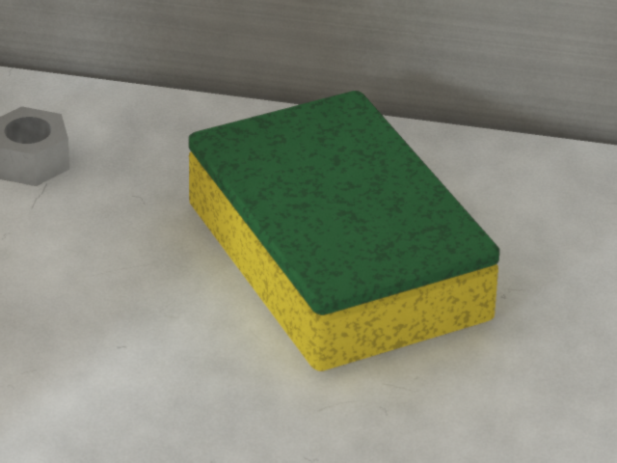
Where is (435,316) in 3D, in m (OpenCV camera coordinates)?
(0.040, 0.027, 0.805)

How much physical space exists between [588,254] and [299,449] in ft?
0.45

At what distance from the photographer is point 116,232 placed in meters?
0.85

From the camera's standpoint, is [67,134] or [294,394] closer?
[294,394]

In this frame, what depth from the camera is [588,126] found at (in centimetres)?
90.5

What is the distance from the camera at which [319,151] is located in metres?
0.84

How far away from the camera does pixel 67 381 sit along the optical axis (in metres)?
0.79

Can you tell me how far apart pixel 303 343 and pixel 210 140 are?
0.285 feet

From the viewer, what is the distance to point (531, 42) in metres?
0.89

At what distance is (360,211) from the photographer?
0.82 m

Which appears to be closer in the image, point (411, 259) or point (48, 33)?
point (411, 259)

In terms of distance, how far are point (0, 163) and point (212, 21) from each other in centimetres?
9.6

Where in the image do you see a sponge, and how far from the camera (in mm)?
[342, 230], 809 mm

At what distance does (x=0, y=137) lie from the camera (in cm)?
87.3

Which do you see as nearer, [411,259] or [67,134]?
[411,259]

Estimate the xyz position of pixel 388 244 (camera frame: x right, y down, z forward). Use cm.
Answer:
(2.5, 0.4, 80.3)

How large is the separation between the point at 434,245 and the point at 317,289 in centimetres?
4.4

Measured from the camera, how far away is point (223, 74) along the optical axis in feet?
3.03
